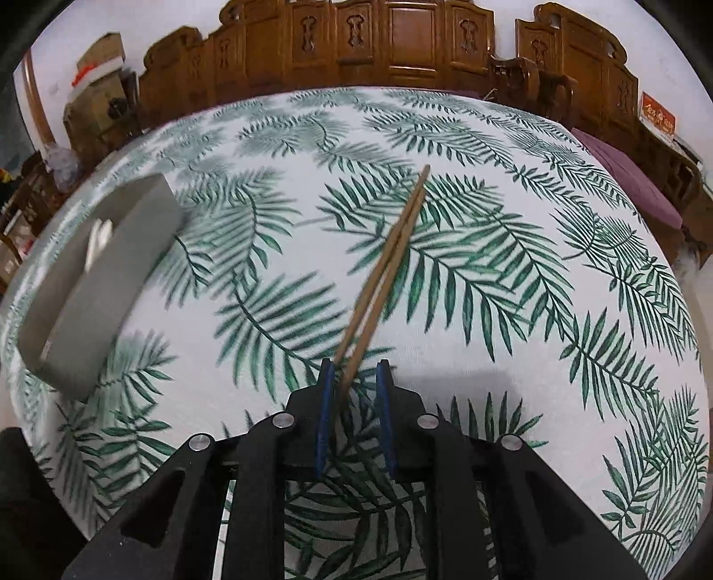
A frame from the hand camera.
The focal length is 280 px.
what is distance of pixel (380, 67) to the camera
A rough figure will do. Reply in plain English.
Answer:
Roughly 85 cm from the viewpoint.
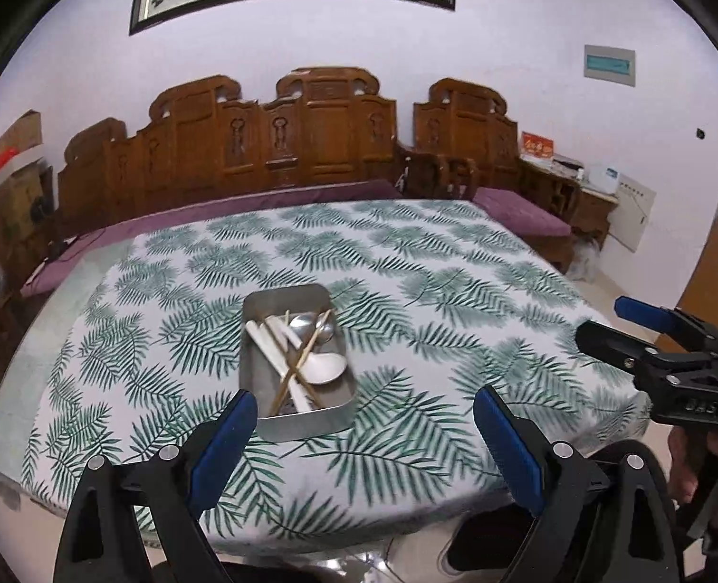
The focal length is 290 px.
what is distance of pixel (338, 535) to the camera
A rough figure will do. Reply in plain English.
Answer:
Roughly 21 cm from the viewpoint.
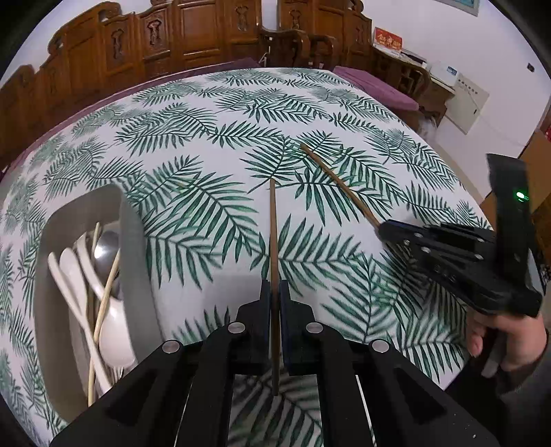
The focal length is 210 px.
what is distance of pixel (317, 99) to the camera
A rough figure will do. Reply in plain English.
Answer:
Roughly 38 cm from the viewpoint.
